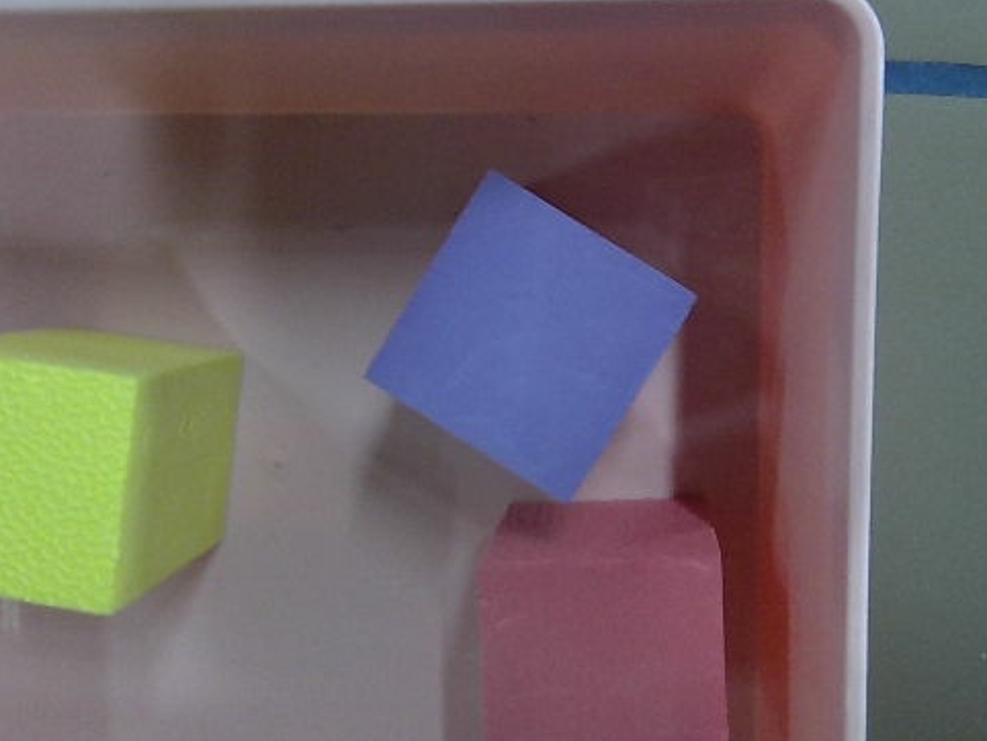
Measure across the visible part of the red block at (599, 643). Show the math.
Physical span ≈ 5.9 cm
Opposite edges: (483, 647), (720, 639)
Span in the image = √((720 − 483)² + (647 − 639)²) = 237 px
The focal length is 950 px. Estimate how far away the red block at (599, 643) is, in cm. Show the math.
Distance from the camera = focal length × physical span / span in the image = 950 × 5.9 / 237 = 23.6 cm
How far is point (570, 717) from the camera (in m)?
0.236
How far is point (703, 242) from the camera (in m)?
0.290
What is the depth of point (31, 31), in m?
0.212
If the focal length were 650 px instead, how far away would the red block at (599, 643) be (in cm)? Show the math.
Distance from the camera = focal length × physical span / span in the image = 650 × 5.9 / 237 = 16.2 cm
